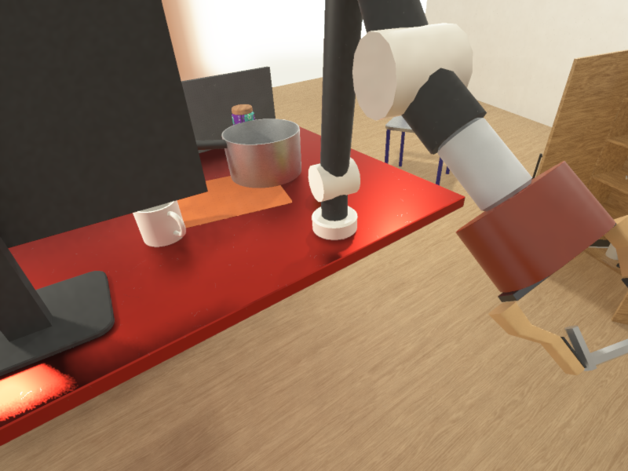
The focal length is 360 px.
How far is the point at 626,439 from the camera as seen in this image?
1.183 meters

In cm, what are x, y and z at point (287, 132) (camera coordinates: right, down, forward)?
(-7.3, -28.8, 100.9)

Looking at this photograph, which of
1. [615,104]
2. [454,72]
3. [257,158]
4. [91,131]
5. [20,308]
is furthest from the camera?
[615,104]

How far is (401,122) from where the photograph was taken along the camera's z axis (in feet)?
8.233

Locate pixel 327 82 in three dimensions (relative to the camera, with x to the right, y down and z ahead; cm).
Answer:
(2.1, -23.1, 54.7)

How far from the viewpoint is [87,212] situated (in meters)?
0.526

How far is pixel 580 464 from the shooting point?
1.131 m

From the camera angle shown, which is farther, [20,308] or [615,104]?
[615,104]

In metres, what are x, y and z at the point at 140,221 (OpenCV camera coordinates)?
(-0.336, -0.027, 0.699)

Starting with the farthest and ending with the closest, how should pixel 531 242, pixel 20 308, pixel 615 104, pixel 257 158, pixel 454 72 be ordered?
pixel 615 104 > pixel 257 158 > pixel 20 308 > pixel 454 72 > pixel 531 242

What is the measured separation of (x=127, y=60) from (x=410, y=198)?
0.609 metres

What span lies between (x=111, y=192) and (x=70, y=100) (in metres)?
0.132

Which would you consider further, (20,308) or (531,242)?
(20,308)

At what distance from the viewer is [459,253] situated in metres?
2.027

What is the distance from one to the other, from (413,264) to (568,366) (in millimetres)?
1738

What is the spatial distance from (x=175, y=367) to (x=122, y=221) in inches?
35.71

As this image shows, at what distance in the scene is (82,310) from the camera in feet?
1.889

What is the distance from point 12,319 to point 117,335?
141 millimetres

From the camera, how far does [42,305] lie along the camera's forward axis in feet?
1.783

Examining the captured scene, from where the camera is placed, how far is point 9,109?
1.407ft

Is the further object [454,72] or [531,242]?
[454,72]

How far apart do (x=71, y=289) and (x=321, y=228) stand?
450mm

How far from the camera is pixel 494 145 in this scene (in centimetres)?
28.2
